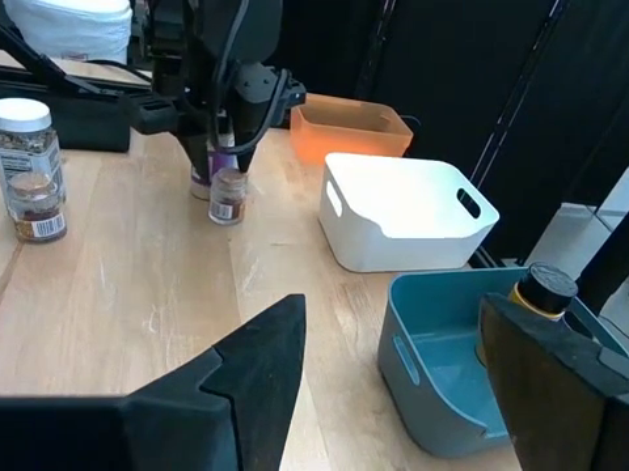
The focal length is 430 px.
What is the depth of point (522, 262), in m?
2.13
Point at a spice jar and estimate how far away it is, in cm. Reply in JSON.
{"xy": [33, 203], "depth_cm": 36.7}
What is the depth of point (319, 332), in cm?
40.2
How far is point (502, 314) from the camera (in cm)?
9.0
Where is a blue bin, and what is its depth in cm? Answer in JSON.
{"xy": [423, 334], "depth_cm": 42.6}
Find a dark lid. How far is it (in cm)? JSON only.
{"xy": [547, 285], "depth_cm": 35.9}
